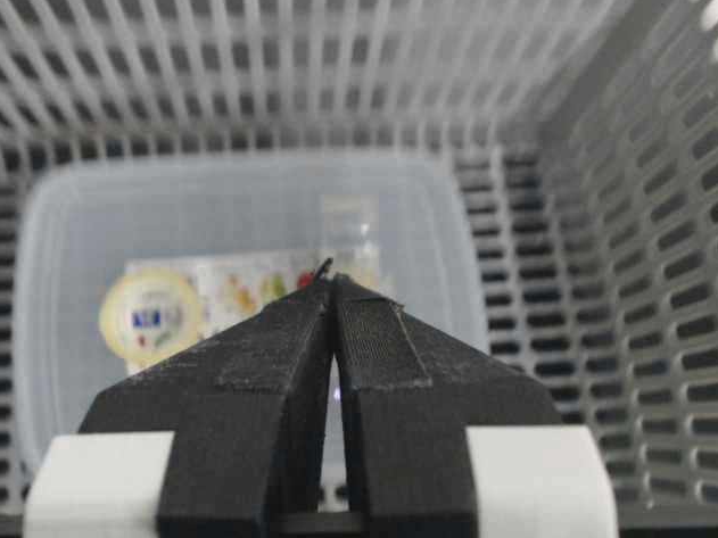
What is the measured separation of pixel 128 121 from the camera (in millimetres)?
417

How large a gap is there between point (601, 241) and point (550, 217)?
0.04 meters

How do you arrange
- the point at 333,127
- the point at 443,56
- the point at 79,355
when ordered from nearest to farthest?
1. the point at 79,355
2. the point at 443,56
3. the point at 333,127

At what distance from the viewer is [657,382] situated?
14.79 inches

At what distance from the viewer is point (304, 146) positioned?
0.44 meters

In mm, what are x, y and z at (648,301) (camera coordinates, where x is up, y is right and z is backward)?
(-17, 151, -381)

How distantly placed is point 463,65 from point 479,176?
0.08 meters

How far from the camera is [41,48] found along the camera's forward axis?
34.5 cm

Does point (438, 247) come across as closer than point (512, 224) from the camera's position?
Yes

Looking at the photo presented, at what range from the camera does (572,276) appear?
0.44m

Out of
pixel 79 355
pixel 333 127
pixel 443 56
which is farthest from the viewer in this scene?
pixel 333 127

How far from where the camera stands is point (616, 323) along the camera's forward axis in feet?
1.34

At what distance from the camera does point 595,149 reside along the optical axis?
0.42 m

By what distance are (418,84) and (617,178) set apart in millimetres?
123

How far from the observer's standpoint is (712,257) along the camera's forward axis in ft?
1.08

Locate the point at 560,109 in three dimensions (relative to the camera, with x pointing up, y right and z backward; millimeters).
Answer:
(97, 122, -440)

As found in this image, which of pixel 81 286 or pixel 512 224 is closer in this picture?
pixel 81 286

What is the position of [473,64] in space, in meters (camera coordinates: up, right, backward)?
(0.112, 0.063, -0.395)

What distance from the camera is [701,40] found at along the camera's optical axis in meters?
0.33

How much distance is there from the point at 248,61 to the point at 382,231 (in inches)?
4.55

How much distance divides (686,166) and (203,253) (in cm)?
23.2

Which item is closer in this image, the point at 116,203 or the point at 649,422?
the point at 116,203

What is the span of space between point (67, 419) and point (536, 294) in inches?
10.45
